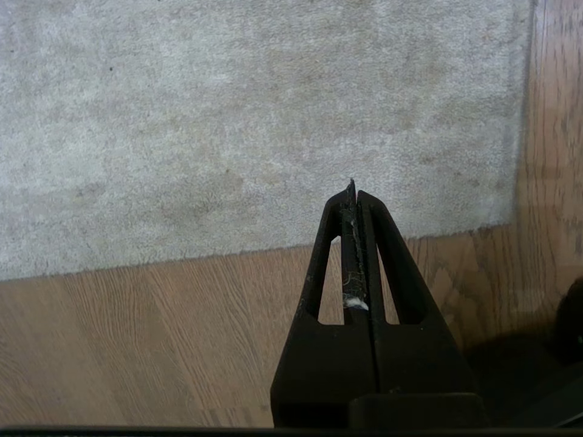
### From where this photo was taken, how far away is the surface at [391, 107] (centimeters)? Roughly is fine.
Approximately 42 centimeters

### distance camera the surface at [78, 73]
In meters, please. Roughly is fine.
Approximately 0.45 meters

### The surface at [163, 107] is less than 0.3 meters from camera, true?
Nope

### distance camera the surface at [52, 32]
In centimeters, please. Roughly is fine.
Approximately 43 centimeters

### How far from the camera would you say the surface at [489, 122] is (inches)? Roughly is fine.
Approximately 16 inches

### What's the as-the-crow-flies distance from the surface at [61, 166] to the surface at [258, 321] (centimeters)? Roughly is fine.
Approximately 32 centimeters

